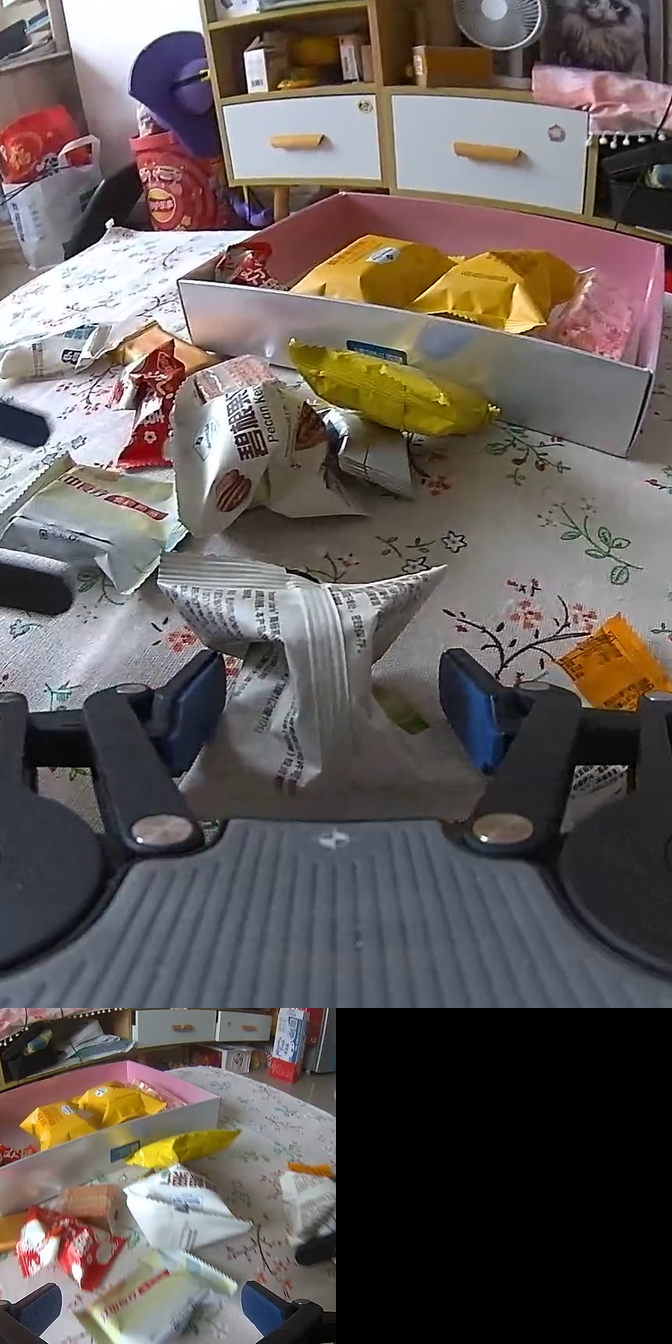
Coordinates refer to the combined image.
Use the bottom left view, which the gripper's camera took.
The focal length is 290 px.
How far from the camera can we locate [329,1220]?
166mm

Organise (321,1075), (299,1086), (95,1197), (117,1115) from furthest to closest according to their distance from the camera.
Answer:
(321,1075)
(299,1086)
(117,1115)
(95,1197)

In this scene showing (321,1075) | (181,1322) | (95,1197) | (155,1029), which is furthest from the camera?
(321,1075)

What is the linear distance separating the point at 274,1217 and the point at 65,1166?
17.6cm

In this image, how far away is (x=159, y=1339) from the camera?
0.128 metres

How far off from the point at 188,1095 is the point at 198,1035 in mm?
1099

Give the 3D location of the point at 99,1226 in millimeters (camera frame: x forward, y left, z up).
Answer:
(201, 48, -35)

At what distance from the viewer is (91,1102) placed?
0.317 meters

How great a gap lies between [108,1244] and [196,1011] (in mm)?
1302

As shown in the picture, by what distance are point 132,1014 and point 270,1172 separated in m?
1.033

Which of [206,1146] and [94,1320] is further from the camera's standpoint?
[206,1146]

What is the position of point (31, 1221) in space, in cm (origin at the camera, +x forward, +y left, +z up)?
(17.4, 8.8, -2.8)

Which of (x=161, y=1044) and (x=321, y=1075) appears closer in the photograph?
(x=161, y=1044)

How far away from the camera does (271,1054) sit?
1.584m

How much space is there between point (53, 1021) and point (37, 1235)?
3.321 feet

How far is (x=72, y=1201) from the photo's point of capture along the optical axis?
210 mm

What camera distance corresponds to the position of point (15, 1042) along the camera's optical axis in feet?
2.664

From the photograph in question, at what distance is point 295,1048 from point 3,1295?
5.663ft

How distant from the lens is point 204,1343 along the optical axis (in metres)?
0.146

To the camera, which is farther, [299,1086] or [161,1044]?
[299,1086]

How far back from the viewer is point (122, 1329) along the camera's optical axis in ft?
0.435

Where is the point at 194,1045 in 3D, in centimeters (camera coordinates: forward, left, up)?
(159.9, -15.9, 76.9)

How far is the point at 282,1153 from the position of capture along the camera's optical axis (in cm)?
31.3
